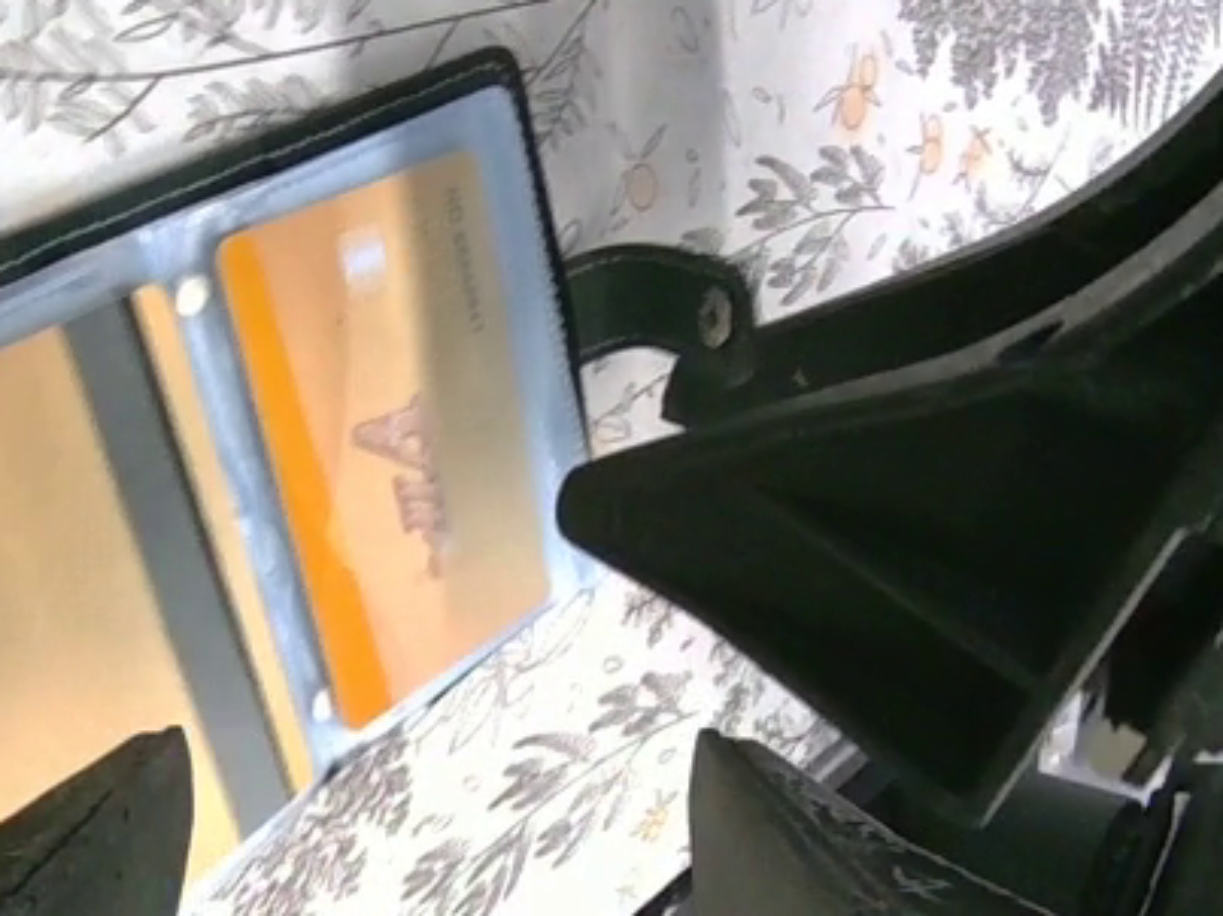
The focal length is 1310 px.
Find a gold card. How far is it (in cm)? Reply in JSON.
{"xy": [365, 283], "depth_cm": 20.5}
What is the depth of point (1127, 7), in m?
0.441
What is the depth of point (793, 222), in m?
0.310
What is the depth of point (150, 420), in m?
0.181
